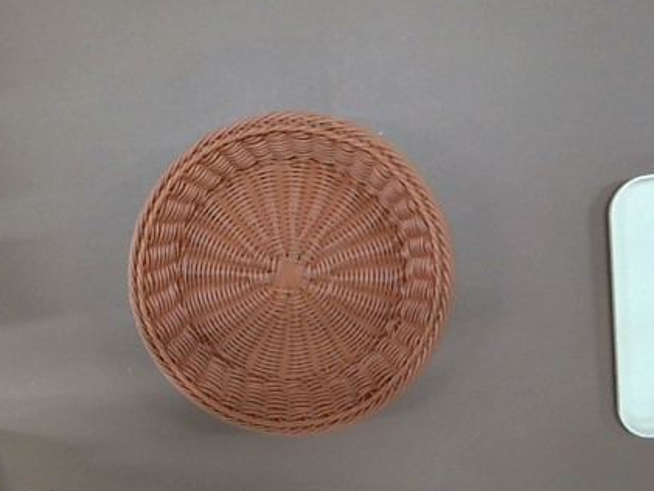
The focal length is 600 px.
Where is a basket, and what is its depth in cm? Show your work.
Position in the image: (291, 247)
Opposite edges: (177, 387), (404, 159)
Size in the image = √((404 − 177)² + (387 − 159)²) = 322 px
Real size ≈ 29.0 cm
Depth = focal length × real size ÷ size in the image = 600 × 29.0 ÷ 322 = 54.0 cm
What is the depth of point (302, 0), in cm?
54.8
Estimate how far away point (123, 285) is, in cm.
60.1
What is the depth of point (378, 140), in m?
0.515
